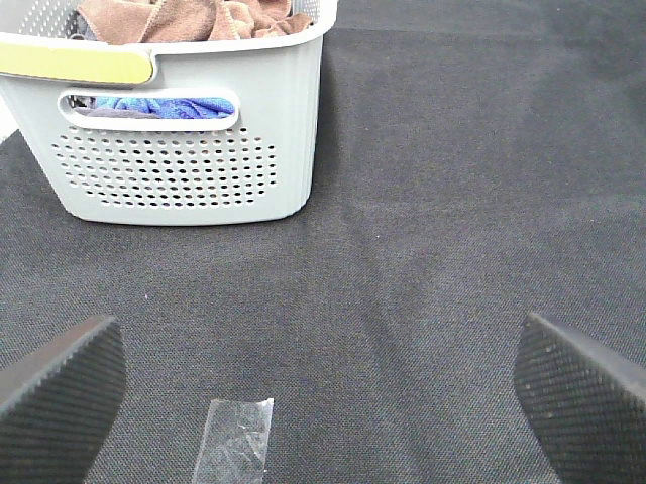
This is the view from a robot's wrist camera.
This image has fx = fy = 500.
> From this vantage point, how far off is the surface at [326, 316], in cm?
Approximately 37.8 cm.
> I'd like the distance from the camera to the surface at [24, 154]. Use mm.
Approximately 483 mm.
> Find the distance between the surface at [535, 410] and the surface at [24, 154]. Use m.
Approximately 0.509 m.
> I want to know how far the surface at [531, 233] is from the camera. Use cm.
Approximately 43.8 cm.
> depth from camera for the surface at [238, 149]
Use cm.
Approximately 37.0 cm.
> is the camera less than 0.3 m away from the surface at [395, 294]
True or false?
False.
